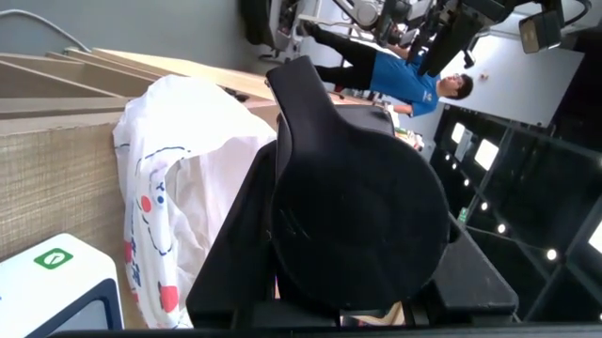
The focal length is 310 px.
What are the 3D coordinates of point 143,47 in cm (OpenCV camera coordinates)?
(-60.7, -47.1, 118.2)

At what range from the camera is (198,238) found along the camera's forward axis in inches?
17.43

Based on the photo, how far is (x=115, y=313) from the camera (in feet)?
0.793

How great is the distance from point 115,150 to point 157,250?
0.097m

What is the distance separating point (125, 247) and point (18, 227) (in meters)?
0.101

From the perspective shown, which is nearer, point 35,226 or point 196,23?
point 35,226

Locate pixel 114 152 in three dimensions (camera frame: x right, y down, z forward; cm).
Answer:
(-16.5, -1.4, 27.1)

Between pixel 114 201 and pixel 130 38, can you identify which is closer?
pixel 114 201

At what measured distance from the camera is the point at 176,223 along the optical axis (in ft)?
1.280

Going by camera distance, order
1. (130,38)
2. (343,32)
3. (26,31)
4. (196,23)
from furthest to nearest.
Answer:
(343,32) → (196,23) → (130,38) → (26,31)

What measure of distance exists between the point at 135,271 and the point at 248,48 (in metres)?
1.911

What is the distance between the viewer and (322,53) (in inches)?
129.67

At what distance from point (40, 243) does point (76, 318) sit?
0.062 m

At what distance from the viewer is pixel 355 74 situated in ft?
9.119

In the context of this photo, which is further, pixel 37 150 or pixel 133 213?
pixel 133 213

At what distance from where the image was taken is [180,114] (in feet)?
0.916

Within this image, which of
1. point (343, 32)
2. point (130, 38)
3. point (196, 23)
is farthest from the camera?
point (343, 32)

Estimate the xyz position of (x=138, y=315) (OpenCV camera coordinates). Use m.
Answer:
(-0.198, 0.183, 0.373)

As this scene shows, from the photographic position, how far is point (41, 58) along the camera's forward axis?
756 mm

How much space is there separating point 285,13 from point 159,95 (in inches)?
70.46

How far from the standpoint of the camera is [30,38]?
0.801 meters

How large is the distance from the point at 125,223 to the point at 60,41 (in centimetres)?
89.3

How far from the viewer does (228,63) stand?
1.813 meters
